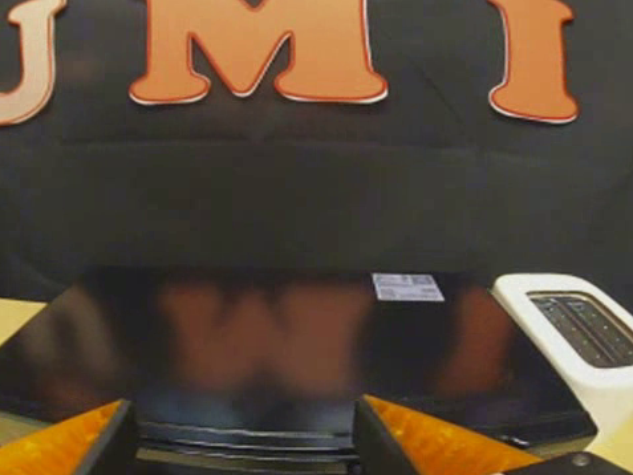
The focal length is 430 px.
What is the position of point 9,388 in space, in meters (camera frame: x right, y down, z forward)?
(-0.165, 0.095, 0.181)

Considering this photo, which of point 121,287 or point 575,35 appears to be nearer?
point 121,287

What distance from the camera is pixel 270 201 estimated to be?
1.991 ft

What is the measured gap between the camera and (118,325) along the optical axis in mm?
262

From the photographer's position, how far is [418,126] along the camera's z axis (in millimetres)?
565

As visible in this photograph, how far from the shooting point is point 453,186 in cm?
59.9

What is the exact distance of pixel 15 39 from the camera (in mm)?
493

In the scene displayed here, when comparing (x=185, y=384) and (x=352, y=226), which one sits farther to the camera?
(x=352, y=226)

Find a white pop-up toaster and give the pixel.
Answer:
(585, 341)

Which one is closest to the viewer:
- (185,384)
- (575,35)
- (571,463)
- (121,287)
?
(571,463)

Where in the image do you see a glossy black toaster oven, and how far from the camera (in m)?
(272, 348), 0.253 m

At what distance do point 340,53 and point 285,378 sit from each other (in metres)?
0.471

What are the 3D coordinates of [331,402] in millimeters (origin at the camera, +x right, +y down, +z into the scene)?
(10, 96, 207)

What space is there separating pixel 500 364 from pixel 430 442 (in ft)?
0.504

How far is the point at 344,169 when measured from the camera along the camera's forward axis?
0.588 metres

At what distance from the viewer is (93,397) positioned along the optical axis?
189mm

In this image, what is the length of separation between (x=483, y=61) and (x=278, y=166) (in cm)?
34.0

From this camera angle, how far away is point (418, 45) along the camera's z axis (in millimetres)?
521

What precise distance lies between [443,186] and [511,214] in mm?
124
